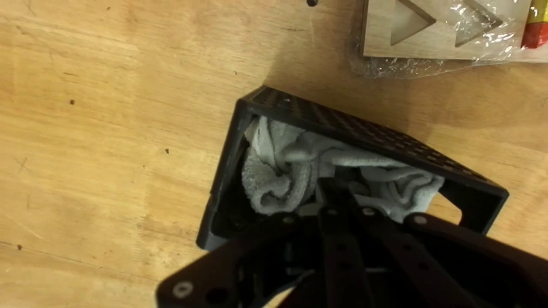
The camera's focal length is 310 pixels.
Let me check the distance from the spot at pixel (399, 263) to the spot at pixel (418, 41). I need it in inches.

7.9 inches

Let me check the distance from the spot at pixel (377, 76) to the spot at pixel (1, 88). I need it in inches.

12.9 inches

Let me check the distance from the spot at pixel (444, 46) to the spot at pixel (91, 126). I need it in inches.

11.9 inches

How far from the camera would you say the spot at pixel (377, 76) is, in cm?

25.8 centimetres

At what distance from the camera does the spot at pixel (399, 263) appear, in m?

0.090 metres

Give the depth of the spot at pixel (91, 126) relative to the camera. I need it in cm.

28.5 centimetres

